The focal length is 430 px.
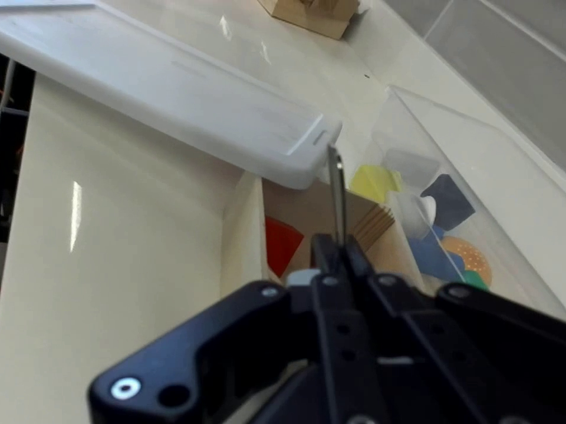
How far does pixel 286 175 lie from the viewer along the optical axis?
12.07 inches

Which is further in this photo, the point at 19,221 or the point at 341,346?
the point at 19,221

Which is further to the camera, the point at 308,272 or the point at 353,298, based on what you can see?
the point at 308,272

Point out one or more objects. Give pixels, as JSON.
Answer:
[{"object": "cake slicer", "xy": [336, 197]}]

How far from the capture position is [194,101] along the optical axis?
0.37 meters

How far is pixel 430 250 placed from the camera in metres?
0.39

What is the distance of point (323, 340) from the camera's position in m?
0.09

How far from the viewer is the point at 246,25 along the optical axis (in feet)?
2.40

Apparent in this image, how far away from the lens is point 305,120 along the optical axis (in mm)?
430

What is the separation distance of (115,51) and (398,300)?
1.248ft

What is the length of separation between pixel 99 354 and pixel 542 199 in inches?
19.15

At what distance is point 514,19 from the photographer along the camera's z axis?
675mm

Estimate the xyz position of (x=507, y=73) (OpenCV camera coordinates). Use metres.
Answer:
(0.335, -0.208, 0.674)

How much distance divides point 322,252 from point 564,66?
61.9 centimetres

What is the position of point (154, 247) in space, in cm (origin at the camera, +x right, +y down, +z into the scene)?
(-9.0, 2.5, 29.7)

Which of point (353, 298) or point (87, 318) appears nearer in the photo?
point (353, 298)

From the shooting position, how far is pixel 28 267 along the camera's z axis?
0.791ft

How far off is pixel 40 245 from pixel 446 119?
1.405ft
